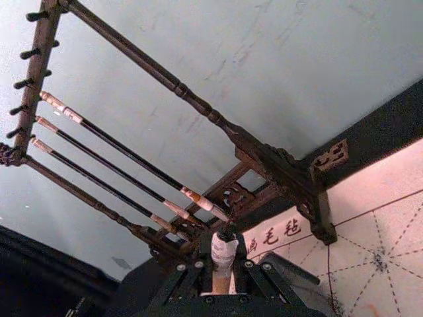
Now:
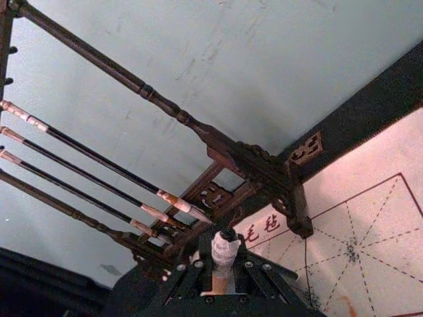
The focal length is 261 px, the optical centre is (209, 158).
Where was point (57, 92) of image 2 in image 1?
[88, 85]
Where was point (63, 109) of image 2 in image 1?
[91, 102]
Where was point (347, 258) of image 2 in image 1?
[374, 267]
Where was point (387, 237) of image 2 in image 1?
[418, 249]
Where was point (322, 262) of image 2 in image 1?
[347, 269]
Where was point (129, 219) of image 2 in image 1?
[150, 214]
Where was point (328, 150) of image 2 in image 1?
[354, 158]
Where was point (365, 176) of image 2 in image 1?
[395, 186]
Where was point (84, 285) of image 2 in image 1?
[94, 276]
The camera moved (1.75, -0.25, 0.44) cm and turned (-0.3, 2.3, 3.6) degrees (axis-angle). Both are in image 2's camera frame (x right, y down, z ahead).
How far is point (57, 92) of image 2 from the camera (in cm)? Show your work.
Match in image 1: (88, 85)
Lens distortion: small
Corrected for the turn = (88, 85) rotated by (0.3, -2.3, -3.6) degrees = (70, 90)
Shift in x = 70 - 57 = 13 px
Pixels from centre = 70 - 209 = -139 px
Depth = (focal length * move right - pixels from centre * move ahead) / shift = (261 * 1.75 - (-139) * 0.44) / 13 = (456.75 - (-61.16)) / 13 = 517.91 / 13 = 39.8 cm
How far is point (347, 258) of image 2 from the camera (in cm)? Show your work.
Match in image 1: (374, 267)
Lens distortion: small
Corrected for the turn = (374, 267) rotated by (0.3, -2.3, -3.6) degrees = (366, 253)
Shift in x = 366 - 347 = 19 px
Pixels from centre = 366 - 209 = 157 px
Depth = (focal length * move right - pixels from centre * move ahead) / shift = (261 * 1.75 - 157 * 0.44) / 19 = (456.75 - 69.08) / 19 = 387.67 / 19 = 20.4 cm
